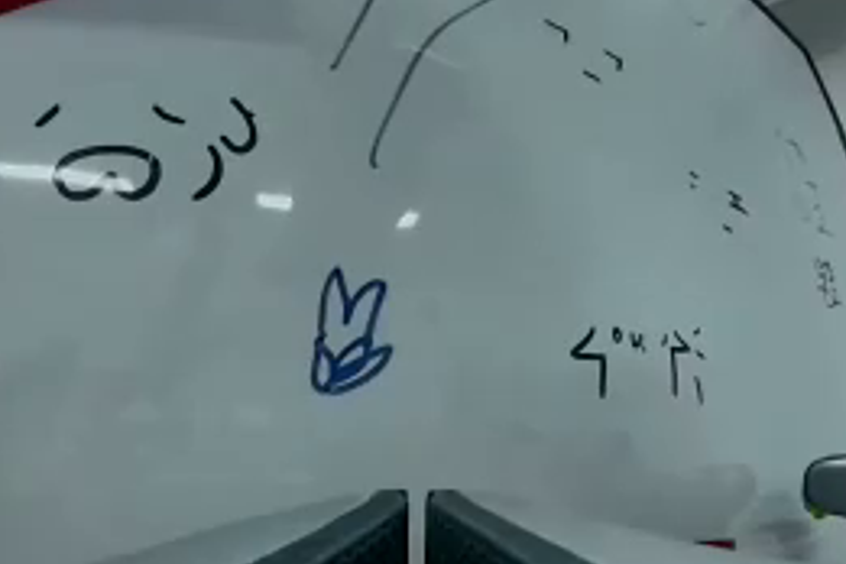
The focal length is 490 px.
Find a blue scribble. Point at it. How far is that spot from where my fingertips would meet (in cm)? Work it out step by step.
Where the fingertips would meet: at (434, 479), depth ~ 11.0 cm
Blue scribble: at (351, 338), depth ~ 14.1 cm
Ahead = object depth - fingertip depth = 14.1 - 11.0 = 3.1 cm
Right of the fingertips ~ -2.2 cm
Down from the fingertips ~ -2.9 cm
Distance = sqrt(ahead**2 + right**2 + down**2) = sqrt(3.1**2 + (-2.2)**2 + (-2.9)**2) = 4.8 cm
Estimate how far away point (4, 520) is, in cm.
8.7
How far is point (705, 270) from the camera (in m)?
0.238
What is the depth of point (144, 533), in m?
0.100
